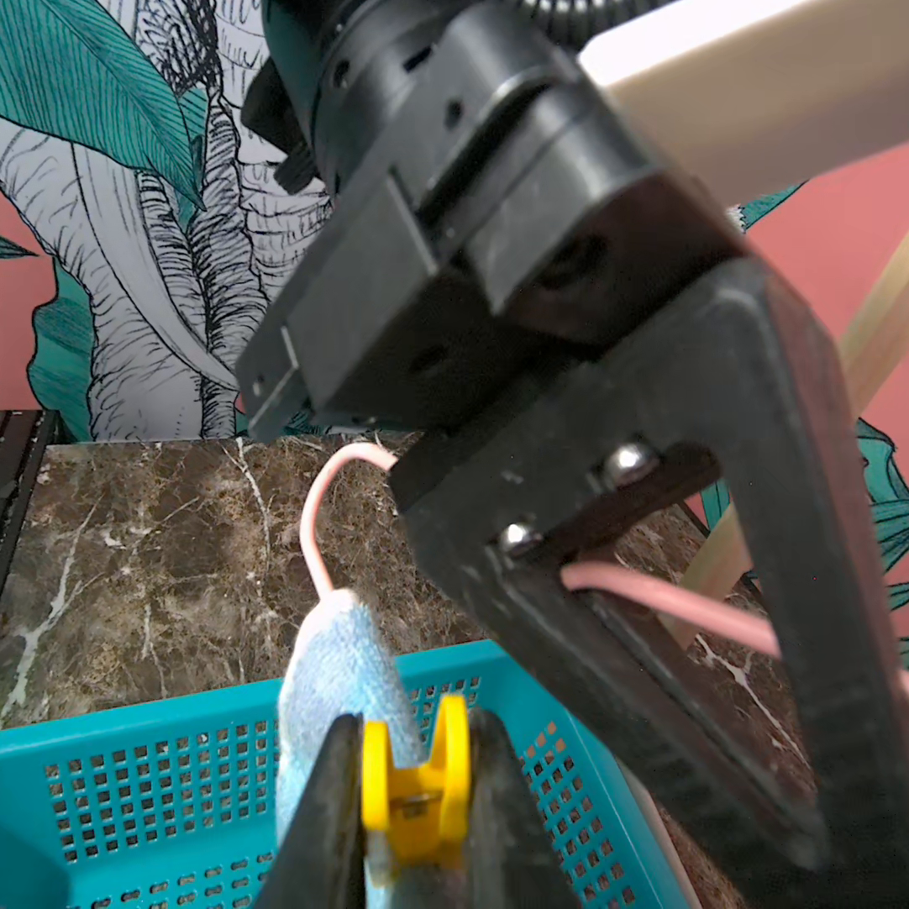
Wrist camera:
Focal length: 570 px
Distance from the fingertips to the yellow clothespin at (417, 799): 0.5 inches.
